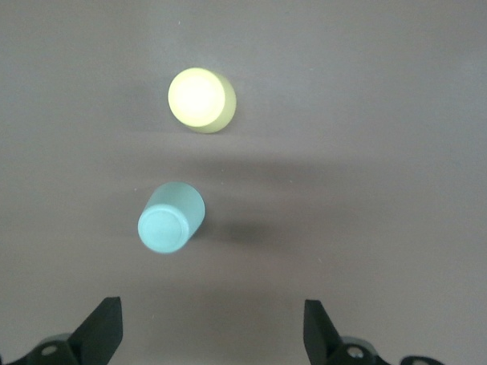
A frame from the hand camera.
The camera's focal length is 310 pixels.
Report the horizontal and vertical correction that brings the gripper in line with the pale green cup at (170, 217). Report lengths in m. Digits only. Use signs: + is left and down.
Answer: +0.058, -0.014
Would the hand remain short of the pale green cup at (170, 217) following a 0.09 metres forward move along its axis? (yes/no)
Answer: Yes.
